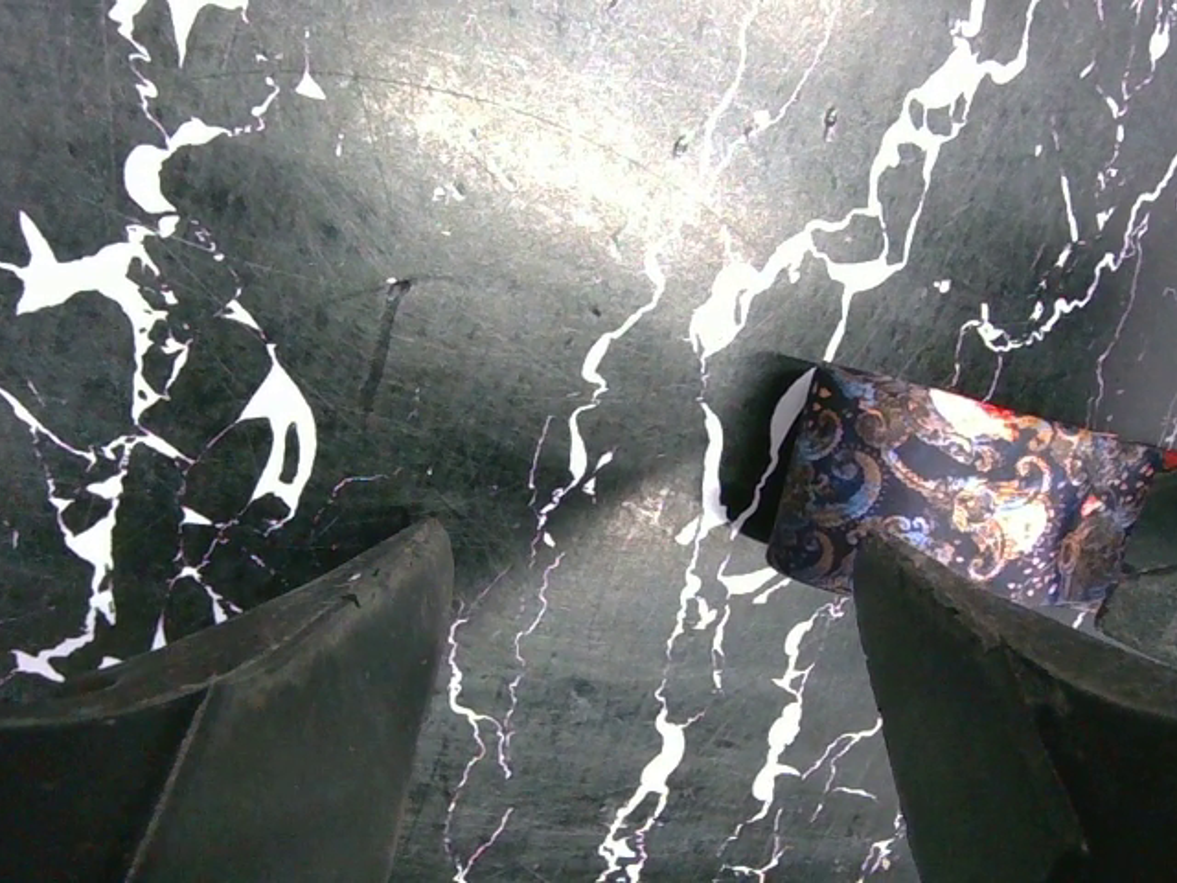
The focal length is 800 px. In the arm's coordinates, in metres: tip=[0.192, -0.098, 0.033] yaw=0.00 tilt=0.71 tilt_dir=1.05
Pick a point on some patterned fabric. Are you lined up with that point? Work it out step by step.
Patterned fabric: pixel (1010, 492)
Going straight down, the gripper lands at: (611, 507)
Error right in the image ≈ 0.067 m
Error up in the image ≈ 0.008 m
Image right, in the arm's axes = (cos(yaw), sin(yaw)) = (cos(0.00), sin(0.00)) = (1.000, 0.000)
Image up, in the arm's axes = (-sin(yaw), cos(yaw)) = (0.000, 1.000)
Move = error right × image right + error up × image up = 0.067 × (1.000, 0.000) + 0.008 × (0.000, 1.000) = (0.067, 0.008) m
New position = tip + move = (0.192, -0.098) + (0.067, 0.008) = (0.259, -0.090) m
Distance to move = √(0.067² + 0.008²) = 0.067 m
Lined up (within 0.02 m)? 0.067 ≥ 0.02, so no
